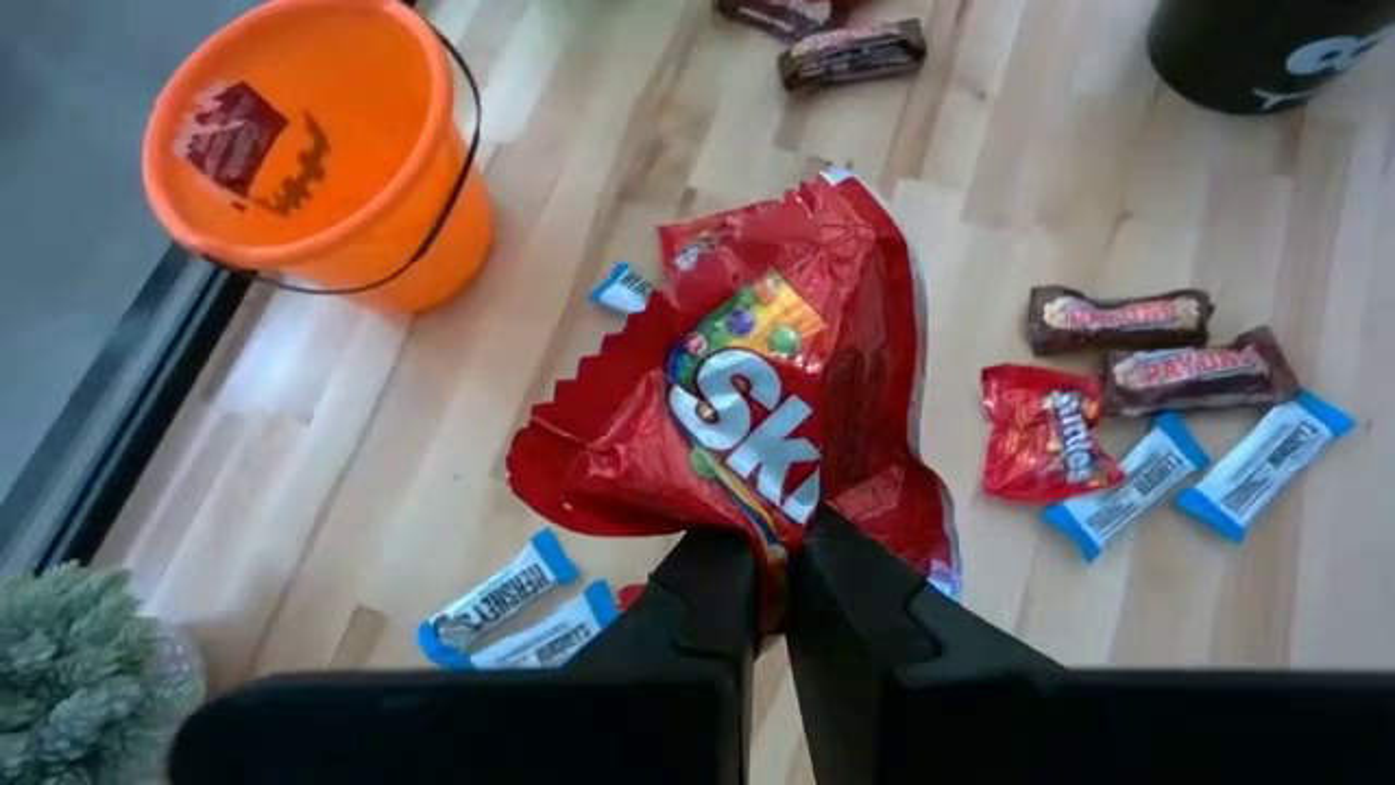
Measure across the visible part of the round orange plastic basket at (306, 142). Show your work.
Real span ~ 16.5 cm
Opposite edges: (142, 157), (471, 157)
Span in the image = 471 - 142 = 329 px
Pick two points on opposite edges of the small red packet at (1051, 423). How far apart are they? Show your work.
Real span ~ 7.0 cm
Opposite edges: (1050, 370), (1053, 503)
Span in the image = sqrt((1053 - 1050)**2 + (503 - 370)**2) = 133 px
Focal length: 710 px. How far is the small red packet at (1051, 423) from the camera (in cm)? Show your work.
Depth = focal length * real span / span in the image = 710 * 7.0 / 133 = 37.4 cm
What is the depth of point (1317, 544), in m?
0.36
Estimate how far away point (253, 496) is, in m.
0.45
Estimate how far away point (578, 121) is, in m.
0.50
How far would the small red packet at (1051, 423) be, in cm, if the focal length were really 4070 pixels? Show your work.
Depth = focal length * real span / span in the image = 4070 * 7.0 / 133 = 214.2 cm
